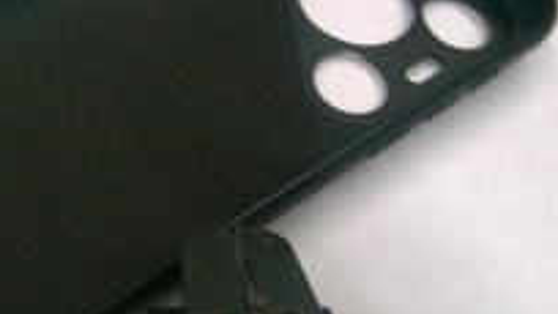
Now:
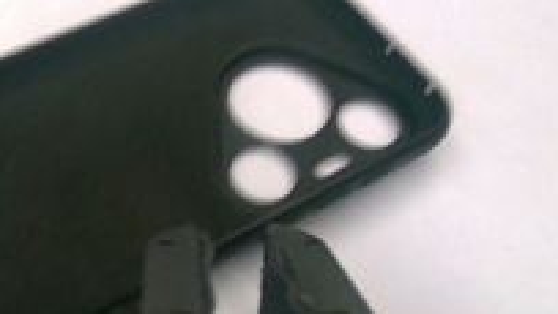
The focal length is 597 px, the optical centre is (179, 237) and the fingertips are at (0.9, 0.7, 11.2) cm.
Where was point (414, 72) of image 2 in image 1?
out of view
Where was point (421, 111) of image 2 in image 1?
[518, 6]
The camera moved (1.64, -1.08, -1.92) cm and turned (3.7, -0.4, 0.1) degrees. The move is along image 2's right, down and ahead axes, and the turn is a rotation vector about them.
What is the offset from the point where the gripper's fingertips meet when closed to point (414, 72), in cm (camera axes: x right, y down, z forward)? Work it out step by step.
Match in image 1: out of view, so can't triangulate
Depth ≈ 16.8 cm
Right of the camera = (x − centre x) × depth ÷ focal length = (414 − 179) × 16.8 ÷ 597 = 6.6 cm
Down from the camera = (y − centre y) × depth ÷ focal length = (72 − 237) × 16.8 ÷ 597 = -4.6 cm
Offset = (right, down, depth) − fingertips = (6.6, -4.6, 16.8) − (0.9, 0.7, 11.2) = (5.7, -5.3, 5.6) cm
Between the fingers? no
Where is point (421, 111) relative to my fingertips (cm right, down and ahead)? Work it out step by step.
Match in image 1: (518, 6)
Lens distortion: small
Corrected for the turn = (518, 6) rotated by (-3.7, 0.4, -0.1) degrees = (515, 48)
Disparity in x = 515 − 421 = 94 px
Pixels from centre = 515 − 179 = 336 px
Depth = (focal length × move right − pixels from centre × move ahead) ÷ disparity = (597 × 1.64 − 336 × (-1.92)) ÷ 94 = (979.08 − (-645.12)) ÷ 94 = 1624.2 ÷ 94 = 17.3 cm
Right of the camera = (x − centre x) × depth ÷ focal length = (421 − 179) × 17.3 ÷ 597 = 7.0 cm
Down from the camera = (y − centre y) × depth ÷ focal length = (111 − 237) × 17.3 ÷ 597 = -3.7 cm
Offset = (right, down, depth) − fingertips = (7.0, -3.7, 17.3) − (0.9, 0.7, 11.2) = (6.1, -4.4, 6.1) cm
Between the fingers? no
